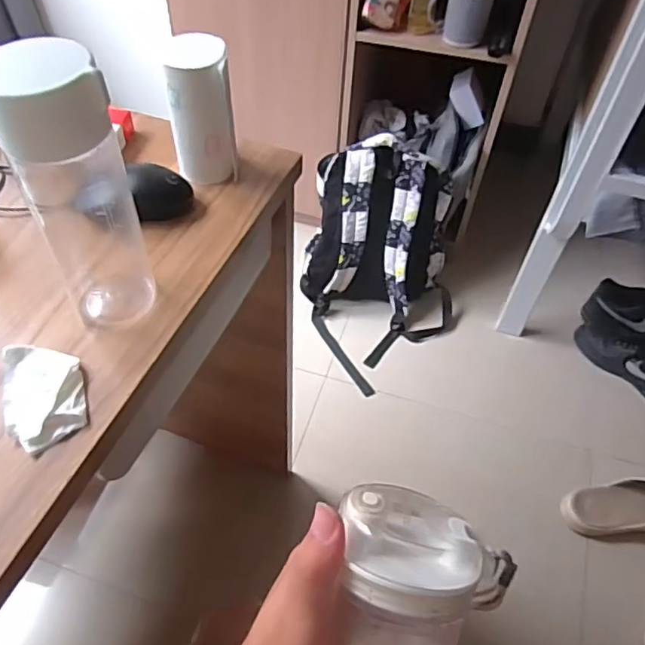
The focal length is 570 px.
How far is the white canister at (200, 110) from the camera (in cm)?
55.1
